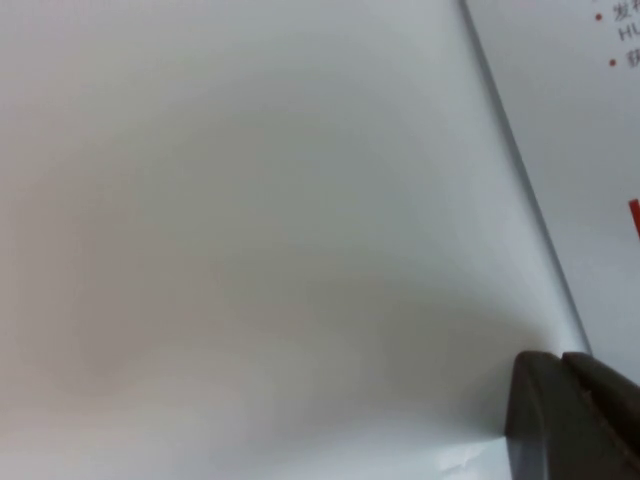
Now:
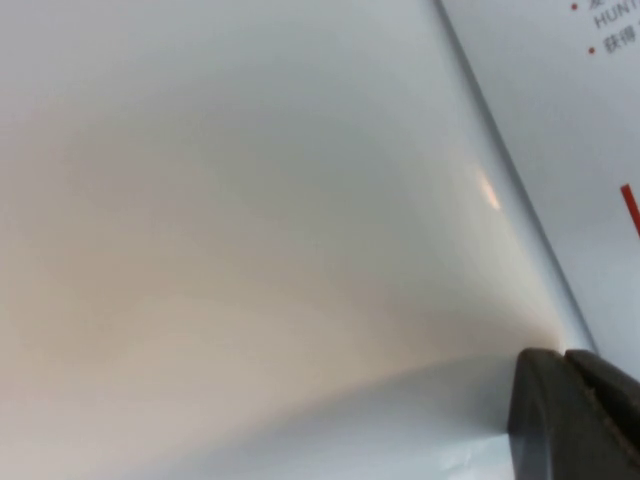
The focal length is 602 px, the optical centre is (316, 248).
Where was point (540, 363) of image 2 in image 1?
on the gripper
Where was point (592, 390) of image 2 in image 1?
on the gripper
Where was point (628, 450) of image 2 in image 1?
on the gripper
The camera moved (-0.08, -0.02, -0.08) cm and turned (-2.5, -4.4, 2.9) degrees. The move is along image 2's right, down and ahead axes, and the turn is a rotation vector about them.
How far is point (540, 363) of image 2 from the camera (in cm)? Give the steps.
Same point in image 1: it moves with the camera, so can't triangulate
Depth by eye ≈ 10.5 cm
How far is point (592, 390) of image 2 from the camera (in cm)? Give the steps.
Same point in image 1: it moves with the camera, so can't triangulate
Depth by eye ≈ 9.5 cm
